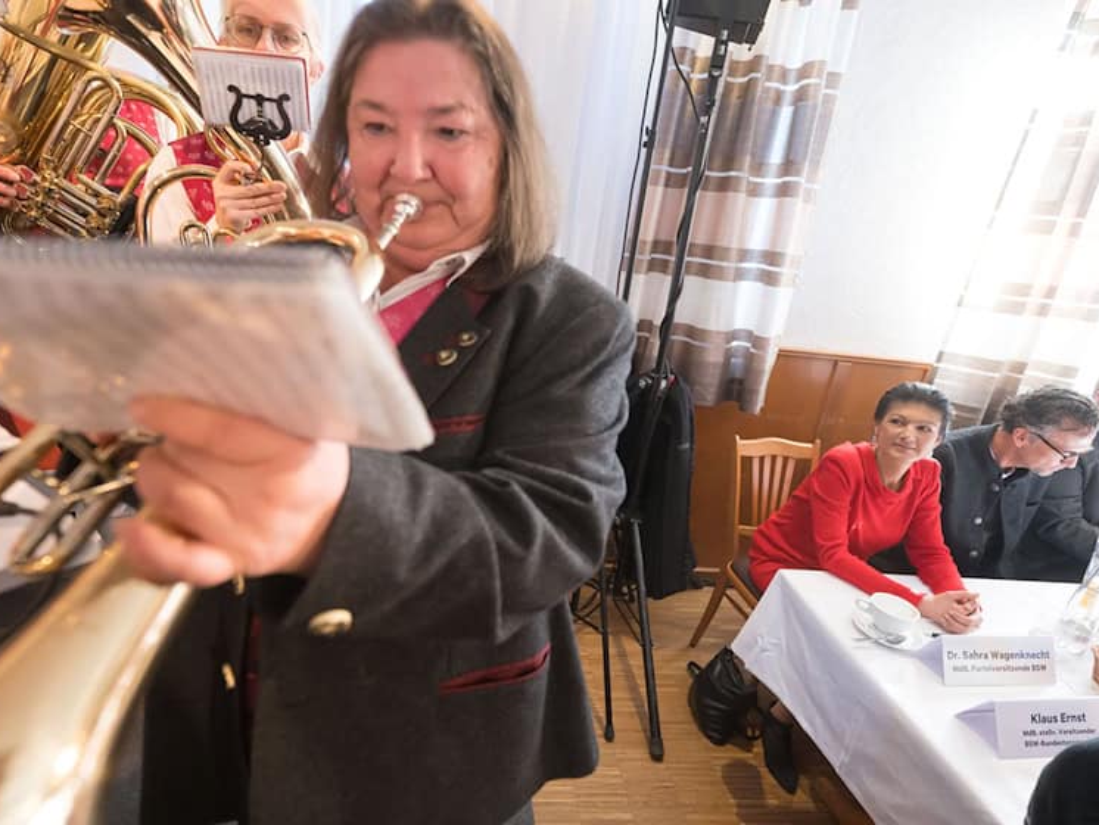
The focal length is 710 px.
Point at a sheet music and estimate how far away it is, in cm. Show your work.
Position in the image: (252, 83)
Edges: (195, 74), (308, 97)
Span in the image = sqrt((308 - 195)^2 + (97 - 74)^2) = 115 px
Physical span: about 15.2 cm
Depth = focal length * physical span / span in the image = 710 * 15.2 / 115 = 93.8 cm
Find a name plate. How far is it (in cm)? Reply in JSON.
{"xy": [1042, 724], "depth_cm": 108.1}
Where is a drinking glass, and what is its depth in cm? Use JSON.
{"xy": [1095, 590], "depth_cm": 141.9}
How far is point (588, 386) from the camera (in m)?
0.788
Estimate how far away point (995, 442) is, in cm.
203.9
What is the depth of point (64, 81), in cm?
119.3
